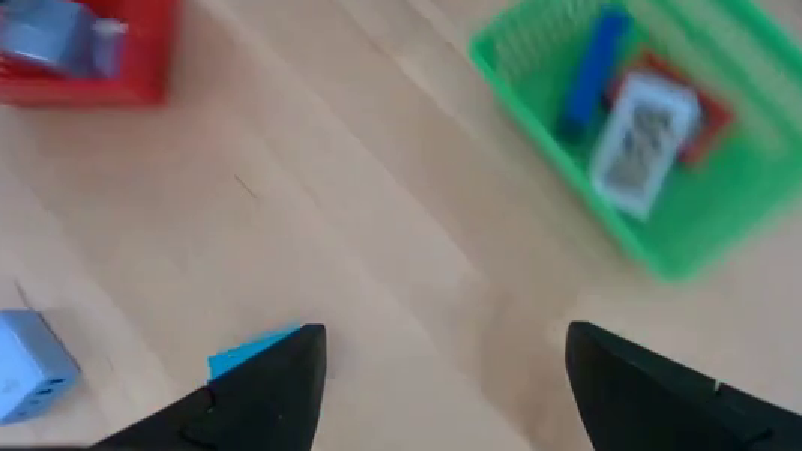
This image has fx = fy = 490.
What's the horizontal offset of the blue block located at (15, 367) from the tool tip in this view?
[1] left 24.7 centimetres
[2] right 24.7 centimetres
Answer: 1
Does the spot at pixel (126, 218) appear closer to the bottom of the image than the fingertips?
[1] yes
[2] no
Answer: 2
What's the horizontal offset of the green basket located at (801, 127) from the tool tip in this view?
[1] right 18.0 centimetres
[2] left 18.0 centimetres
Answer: 1
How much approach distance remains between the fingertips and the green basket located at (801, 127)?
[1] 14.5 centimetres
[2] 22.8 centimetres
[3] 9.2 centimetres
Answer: 1
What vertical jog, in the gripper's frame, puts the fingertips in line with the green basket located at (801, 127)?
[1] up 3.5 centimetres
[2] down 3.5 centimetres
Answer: 1
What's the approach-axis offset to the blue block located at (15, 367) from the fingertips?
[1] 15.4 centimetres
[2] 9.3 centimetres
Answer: 1
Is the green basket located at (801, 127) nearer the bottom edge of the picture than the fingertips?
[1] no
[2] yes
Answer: 1
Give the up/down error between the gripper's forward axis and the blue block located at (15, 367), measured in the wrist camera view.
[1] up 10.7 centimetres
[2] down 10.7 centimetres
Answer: 2
